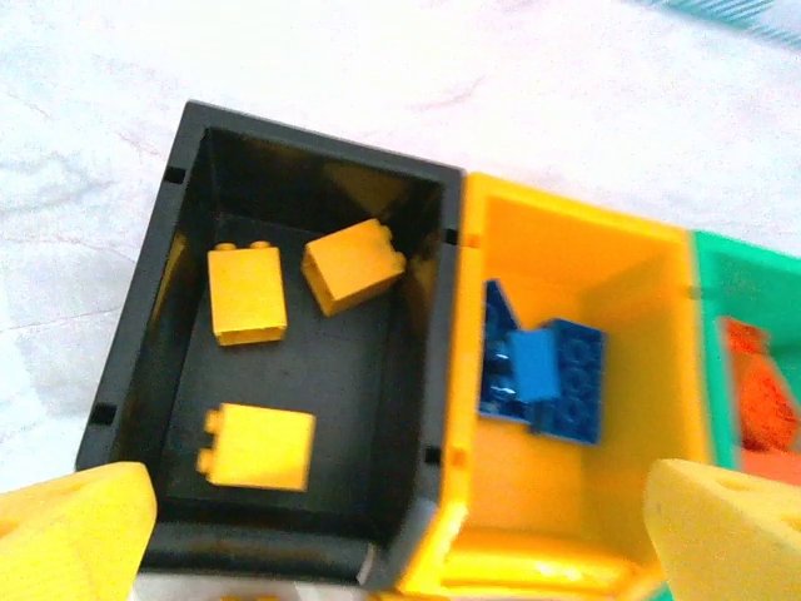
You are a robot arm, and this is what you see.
Q1. If the robot shifts sideways to the camera's right, does it go away from or toward the black bin located at (139, 352)?
A1. away from

Q2. Suppose a toy car drives from the orange-red legos located at (760, 401) straight to the photo's right side. Does it have to cross the middle of the photo?
A2. no

Q3. The green bin located at (751, 268) would vanish from the frame earliest under a pan in which direction, right or left?
A3. left

